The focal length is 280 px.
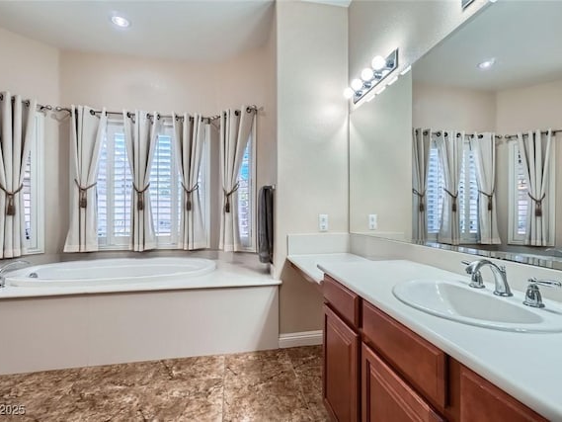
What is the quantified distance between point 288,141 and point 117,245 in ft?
6.96

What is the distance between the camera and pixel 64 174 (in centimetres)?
292

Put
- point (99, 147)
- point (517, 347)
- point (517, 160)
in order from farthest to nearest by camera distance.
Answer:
point (99, 147), point (517, 160), point (517, 347)

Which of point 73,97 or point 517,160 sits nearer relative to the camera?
point 517,160

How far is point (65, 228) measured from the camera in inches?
115

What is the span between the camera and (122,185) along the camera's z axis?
2978 millimetres

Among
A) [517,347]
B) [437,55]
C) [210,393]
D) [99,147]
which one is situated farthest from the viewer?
[99,147]

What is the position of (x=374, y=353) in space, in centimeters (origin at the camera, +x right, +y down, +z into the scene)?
(33, 49, 96)

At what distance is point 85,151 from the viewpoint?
2.85 metres

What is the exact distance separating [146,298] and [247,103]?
83.3 inches

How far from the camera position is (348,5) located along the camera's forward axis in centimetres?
231

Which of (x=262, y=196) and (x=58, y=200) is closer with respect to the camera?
(x=262, y=196)

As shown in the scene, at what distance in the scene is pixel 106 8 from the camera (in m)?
2.31

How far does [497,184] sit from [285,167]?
1.41 metres

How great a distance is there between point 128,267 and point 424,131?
285cm

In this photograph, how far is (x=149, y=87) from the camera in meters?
3.07

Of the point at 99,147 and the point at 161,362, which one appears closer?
the point at 161,362

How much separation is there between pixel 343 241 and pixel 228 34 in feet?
7.14

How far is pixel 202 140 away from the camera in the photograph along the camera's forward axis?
3.04 metres

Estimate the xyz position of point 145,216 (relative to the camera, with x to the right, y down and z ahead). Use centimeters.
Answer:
(-141, 6, 295)

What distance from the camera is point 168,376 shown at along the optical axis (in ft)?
6.22

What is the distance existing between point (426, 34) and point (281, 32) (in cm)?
114

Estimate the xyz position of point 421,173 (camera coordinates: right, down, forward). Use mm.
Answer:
(785, -210, 1553)
